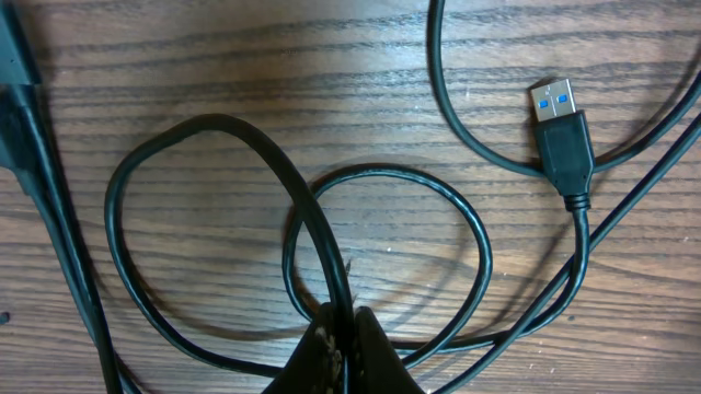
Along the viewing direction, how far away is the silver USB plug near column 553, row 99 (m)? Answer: Around 0.130 metres.
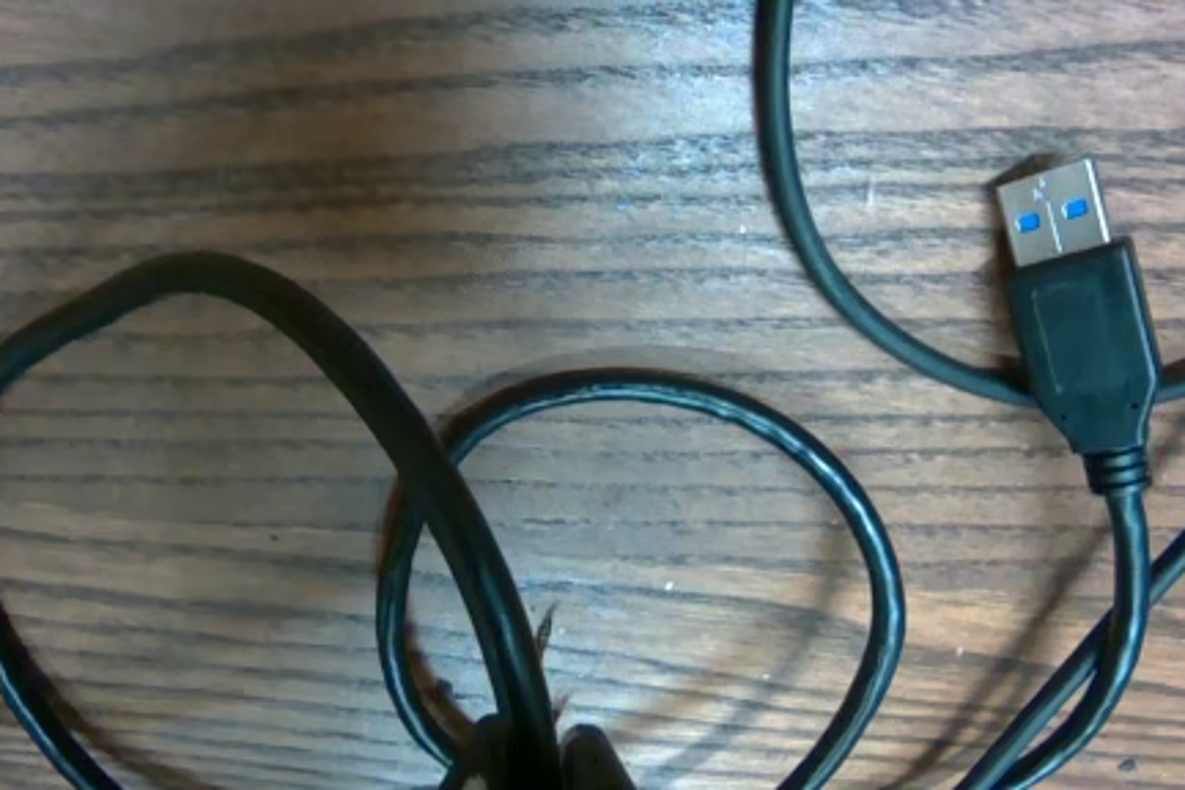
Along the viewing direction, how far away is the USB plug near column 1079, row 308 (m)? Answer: Around 0.127 metres.
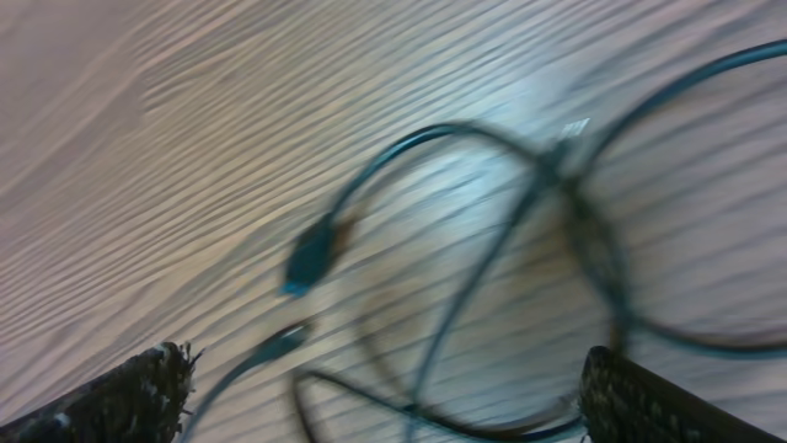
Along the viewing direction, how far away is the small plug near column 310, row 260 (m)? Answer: Around 0.180 metres.
